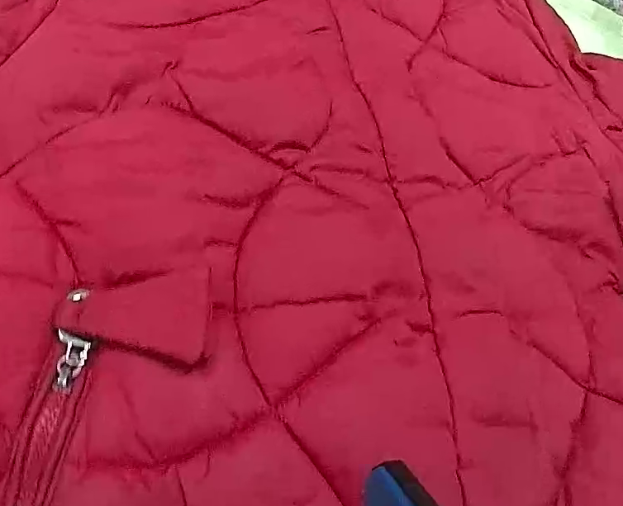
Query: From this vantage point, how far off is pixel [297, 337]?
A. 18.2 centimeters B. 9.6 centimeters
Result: A
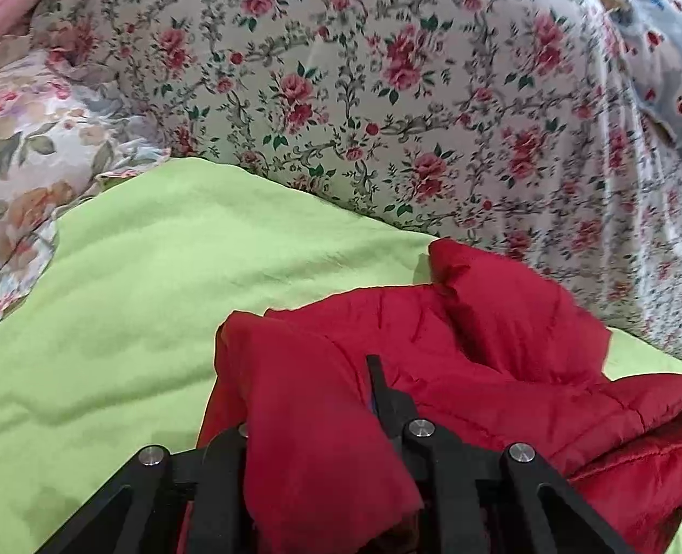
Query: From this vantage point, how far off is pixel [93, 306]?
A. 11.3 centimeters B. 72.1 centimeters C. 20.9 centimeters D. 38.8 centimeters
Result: C
